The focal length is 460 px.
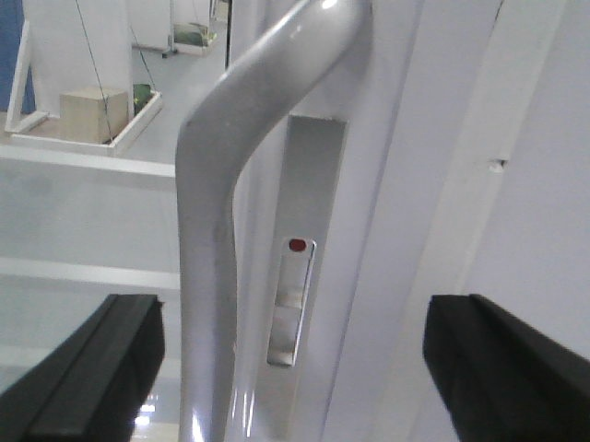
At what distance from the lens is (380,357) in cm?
25.2

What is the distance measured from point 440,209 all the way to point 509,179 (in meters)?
0.037

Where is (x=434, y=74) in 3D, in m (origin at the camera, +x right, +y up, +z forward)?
(0.061, 0.058, 0.203)

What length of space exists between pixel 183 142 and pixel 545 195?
0.176 meters

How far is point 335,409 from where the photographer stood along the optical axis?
10.46 inches

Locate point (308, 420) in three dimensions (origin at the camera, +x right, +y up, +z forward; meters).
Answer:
(0.007, -0.130, 0.277)

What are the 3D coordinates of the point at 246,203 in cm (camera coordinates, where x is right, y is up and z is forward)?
(-2.7, 0.1, 24.8)

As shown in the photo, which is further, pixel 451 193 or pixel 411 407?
pixel 411 407

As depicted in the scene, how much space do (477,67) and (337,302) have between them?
0.132m

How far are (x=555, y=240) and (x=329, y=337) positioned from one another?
127 millimetres

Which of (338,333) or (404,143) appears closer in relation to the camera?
(404,143)

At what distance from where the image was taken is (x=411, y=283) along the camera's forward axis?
0.238 m

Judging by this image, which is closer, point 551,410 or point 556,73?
point 551,410

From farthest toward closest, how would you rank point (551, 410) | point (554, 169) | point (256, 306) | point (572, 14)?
point (256, 306) → point (554, 169) → point (572, 14) → point (551, 410)

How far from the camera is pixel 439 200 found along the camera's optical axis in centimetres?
22.6

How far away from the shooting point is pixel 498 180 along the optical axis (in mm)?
228

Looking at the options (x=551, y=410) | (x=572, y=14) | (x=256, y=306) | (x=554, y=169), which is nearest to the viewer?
(x=551, y=410)

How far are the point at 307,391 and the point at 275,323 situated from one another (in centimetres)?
5.2

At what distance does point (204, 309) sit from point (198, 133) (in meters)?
0.070

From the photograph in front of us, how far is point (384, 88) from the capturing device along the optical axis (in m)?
0.202

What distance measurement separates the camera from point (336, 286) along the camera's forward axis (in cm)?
23.8

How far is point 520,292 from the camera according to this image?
0.807ft

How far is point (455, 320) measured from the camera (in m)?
0.100
